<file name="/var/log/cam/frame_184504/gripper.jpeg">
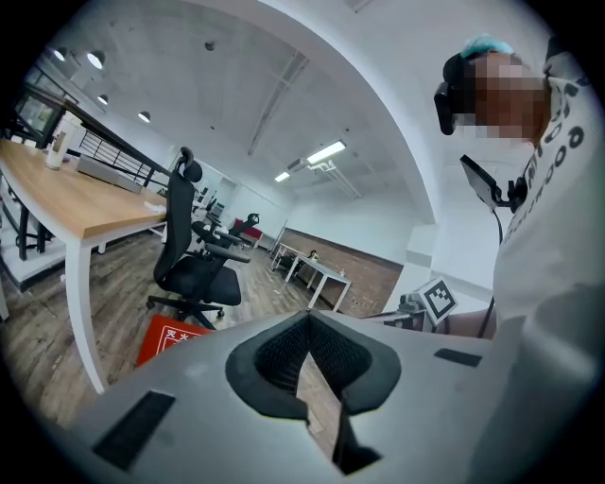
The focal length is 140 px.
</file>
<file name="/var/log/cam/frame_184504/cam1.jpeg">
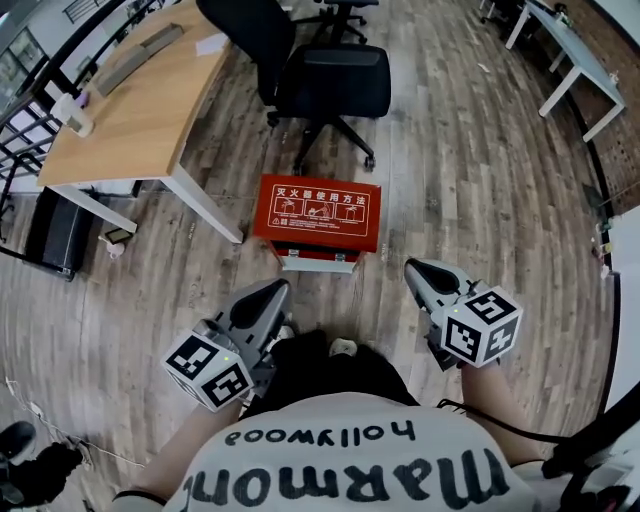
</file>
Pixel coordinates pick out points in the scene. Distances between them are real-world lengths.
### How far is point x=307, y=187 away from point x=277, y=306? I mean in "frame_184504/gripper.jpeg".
Roughly 447 centimetres

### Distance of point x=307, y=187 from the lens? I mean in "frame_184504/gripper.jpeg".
Roughly 525 centimetres

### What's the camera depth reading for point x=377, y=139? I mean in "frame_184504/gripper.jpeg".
Roughly 218 centimetres

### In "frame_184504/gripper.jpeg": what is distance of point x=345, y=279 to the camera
Roughly 288 centimetres

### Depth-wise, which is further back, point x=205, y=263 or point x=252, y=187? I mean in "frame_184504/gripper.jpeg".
Point x=252, y=187

